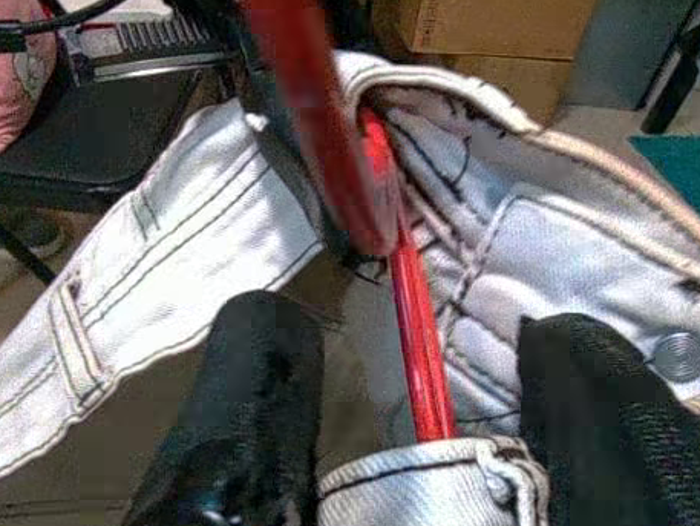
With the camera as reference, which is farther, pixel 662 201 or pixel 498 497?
pixel 662 201

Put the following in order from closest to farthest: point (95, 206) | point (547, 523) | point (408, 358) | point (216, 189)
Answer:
point (547, 523)
point (408, 358)
point (216, 189)
point (95, 206)

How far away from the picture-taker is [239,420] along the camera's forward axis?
0.219ft

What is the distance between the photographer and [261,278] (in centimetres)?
15.3

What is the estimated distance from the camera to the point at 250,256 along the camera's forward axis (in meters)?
0.156

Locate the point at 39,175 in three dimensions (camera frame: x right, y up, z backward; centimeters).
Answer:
(-40.8, 11.4, -82.4)

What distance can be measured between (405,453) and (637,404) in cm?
2.8

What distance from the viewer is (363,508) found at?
0.238 ft

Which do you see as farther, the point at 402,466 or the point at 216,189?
the point at 216,189

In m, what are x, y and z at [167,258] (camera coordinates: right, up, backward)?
(-0.049, 0.001, -0.166)

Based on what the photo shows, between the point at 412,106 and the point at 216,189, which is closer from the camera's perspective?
the point at 412,106

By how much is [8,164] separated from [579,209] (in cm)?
88.8

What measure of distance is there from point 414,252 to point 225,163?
2.95 inches

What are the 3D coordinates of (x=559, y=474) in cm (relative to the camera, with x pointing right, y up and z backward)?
(2.5, -2.5, -7.2)

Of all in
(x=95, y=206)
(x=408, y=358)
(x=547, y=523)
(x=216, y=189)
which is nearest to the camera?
(x=547, y=523)

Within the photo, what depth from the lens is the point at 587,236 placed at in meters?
0.104

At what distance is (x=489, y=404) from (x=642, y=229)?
0.131ft

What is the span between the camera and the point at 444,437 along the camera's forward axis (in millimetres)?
83

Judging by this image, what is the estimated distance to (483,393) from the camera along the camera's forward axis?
0.110m

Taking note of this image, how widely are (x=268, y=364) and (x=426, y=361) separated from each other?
28 millimetres

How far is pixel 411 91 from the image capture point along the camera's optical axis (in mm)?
115

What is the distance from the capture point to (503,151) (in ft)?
0.368
